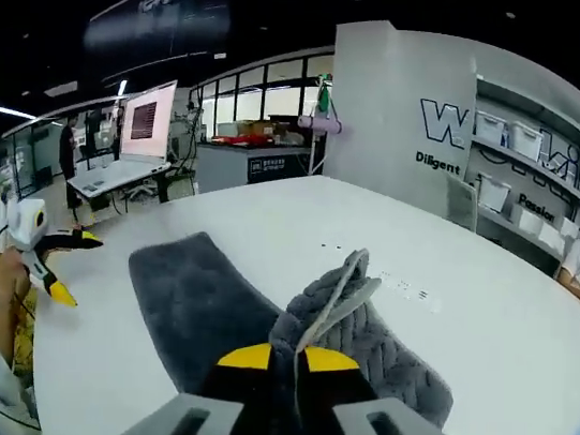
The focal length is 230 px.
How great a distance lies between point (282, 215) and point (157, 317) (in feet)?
1.397

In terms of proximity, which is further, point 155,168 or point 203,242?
point 155,168

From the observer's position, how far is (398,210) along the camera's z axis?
2.539 feet

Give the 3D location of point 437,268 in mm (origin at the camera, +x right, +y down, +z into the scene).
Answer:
(338, 109, 422)

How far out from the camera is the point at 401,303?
1.041 ft

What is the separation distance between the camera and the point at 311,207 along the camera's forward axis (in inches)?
27.29

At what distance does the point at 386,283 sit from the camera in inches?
14.47

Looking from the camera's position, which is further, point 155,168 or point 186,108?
point 186,108

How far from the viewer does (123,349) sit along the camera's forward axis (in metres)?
0.185

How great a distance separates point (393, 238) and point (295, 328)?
0.519 metres

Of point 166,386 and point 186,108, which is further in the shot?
point 186,108

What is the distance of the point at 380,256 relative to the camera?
1.489ft

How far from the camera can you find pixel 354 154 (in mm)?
2526

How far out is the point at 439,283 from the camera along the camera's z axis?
1.220 feet

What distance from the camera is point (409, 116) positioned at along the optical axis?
2.048 metres

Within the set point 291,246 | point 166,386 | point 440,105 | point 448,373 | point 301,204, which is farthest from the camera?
point 440,105

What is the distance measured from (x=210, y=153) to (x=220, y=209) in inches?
86.21

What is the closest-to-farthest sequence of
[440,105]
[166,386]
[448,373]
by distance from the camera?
[166,386] → [448,373] → [440,105]

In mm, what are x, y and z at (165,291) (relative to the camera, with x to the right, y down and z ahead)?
(-183, 106, 280)

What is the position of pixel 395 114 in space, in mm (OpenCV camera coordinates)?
(1165, -1182, 2132)

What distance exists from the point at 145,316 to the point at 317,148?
8.481ft

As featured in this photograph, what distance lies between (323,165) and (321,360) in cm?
282.0

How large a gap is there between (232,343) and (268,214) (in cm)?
41.5
